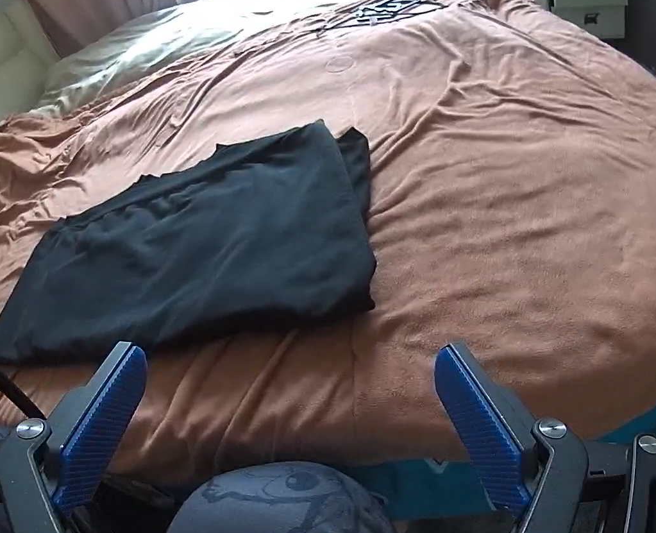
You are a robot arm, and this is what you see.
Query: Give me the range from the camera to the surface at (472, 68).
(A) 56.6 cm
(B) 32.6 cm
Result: A
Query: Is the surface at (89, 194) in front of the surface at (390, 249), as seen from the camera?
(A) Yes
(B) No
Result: B
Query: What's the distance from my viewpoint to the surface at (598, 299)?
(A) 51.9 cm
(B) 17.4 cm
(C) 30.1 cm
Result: C
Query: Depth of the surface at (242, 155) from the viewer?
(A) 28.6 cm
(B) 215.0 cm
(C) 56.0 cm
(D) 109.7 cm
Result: C
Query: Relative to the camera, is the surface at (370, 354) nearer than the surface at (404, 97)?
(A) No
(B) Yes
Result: B
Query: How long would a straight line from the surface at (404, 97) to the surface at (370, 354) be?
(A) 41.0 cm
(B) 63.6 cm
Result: A
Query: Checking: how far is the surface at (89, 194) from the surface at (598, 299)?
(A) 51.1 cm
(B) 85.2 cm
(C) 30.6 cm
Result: B
